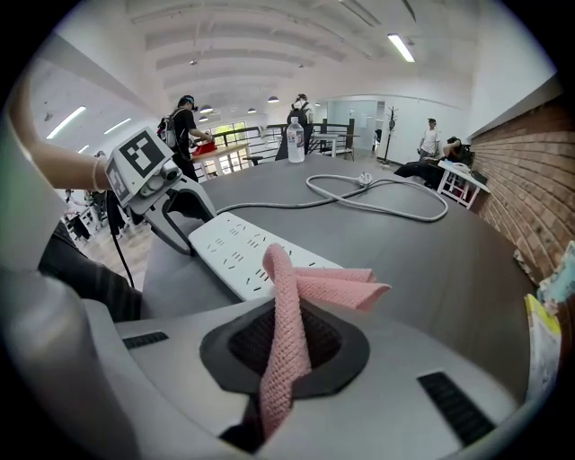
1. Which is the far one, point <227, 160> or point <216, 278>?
point <227, 160>
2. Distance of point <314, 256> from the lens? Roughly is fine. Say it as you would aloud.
fifteen centimetres
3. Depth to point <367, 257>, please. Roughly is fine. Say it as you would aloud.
eighteen centimetres
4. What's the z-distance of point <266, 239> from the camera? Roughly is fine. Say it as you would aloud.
eighteen centimetres
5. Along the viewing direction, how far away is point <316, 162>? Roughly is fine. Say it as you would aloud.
sixty centimetres
